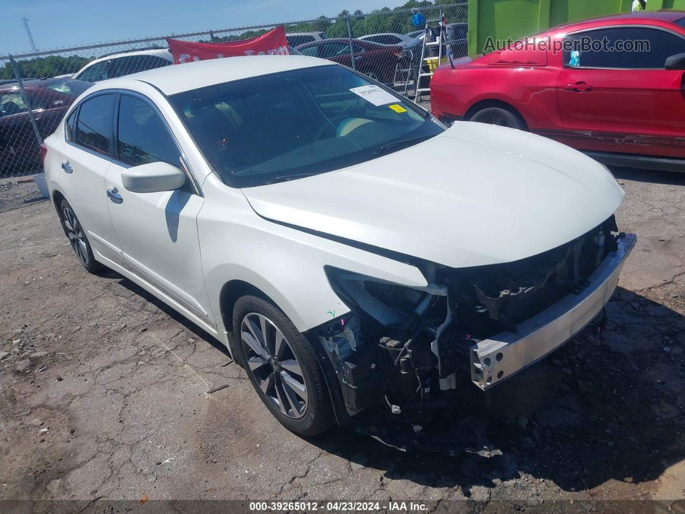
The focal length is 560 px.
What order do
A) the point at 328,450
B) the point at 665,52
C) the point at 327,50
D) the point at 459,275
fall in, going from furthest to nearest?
1. the point at 327,50
2. the point at 665,52
3. the point at 328,450
4. the point at 459,275

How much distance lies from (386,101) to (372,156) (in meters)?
0.89

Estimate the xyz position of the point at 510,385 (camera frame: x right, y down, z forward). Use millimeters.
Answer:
(822, 625, 2717)

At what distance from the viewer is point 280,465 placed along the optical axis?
2.76 metres

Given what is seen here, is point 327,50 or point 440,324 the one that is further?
point 327,50

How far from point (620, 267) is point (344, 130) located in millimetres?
1745

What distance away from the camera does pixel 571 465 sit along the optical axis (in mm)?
2539

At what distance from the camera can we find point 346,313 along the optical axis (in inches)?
92.3

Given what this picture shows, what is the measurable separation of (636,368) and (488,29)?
8.64 metres

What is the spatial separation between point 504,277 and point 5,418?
10.1 feet

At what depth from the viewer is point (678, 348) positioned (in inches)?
127

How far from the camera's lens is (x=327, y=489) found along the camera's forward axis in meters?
2.59

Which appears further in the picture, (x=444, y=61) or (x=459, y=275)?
(x=444, y=61)

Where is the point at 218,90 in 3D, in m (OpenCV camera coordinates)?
(-0.77, -1.04, 3.47)

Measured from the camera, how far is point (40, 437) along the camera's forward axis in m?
3.20

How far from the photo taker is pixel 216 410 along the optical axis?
321 centimetres

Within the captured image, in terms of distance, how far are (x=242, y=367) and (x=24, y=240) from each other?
183 inches

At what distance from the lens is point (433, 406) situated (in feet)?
8.21

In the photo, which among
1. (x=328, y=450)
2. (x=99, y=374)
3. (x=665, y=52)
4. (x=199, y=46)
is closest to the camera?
(x=328, y=450)

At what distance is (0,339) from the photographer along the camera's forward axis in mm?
4387

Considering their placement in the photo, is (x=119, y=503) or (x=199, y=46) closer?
(x=119, y=503)

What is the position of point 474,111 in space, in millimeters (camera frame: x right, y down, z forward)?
(1589, -1756, 6719)

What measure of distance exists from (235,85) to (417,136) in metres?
1.20
